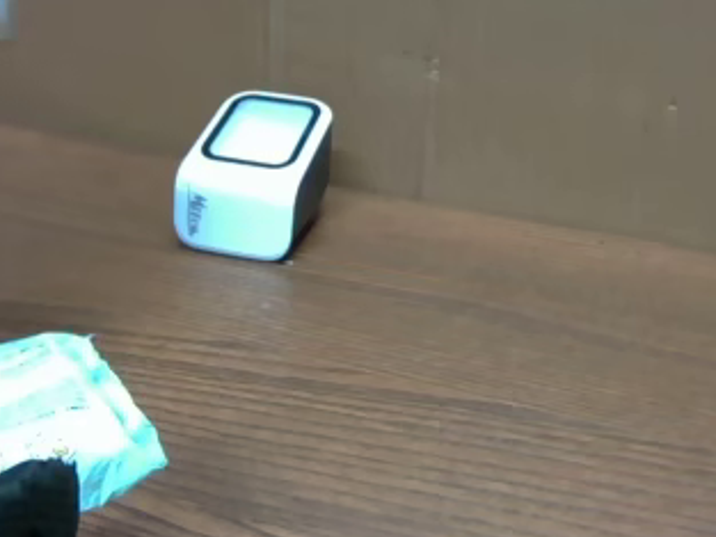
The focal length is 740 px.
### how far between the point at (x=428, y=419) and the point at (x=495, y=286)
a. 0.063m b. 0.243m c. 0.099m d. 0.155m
d.

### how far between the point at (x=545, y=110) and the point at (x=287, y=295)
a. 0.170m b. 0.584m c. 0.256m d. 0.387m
c.

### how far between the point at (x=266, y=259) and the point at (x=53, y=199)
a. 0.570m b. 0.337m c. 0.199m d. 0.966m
c.

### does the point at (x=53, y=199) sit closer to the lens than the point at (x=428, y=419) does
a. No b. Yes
a.

